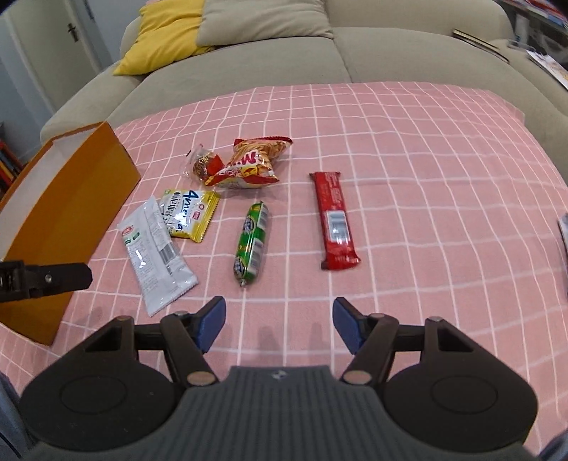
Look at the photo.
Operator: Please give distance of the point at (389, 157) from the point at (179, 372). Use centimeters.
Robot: approx. 33.2 centimeters
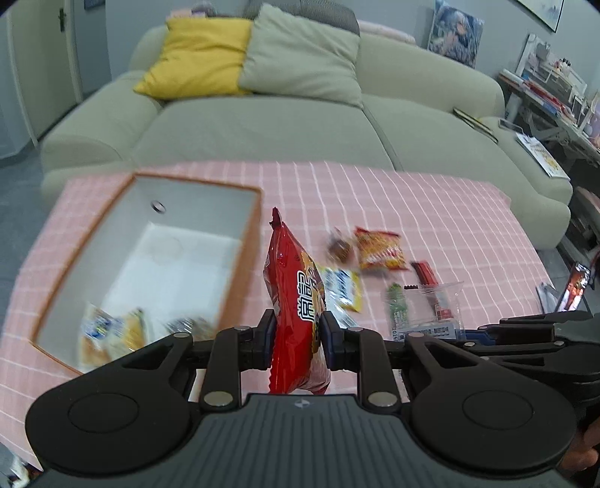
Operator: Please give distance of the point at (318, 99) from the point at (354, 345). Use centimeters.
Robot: approx. 95.9 centimeters
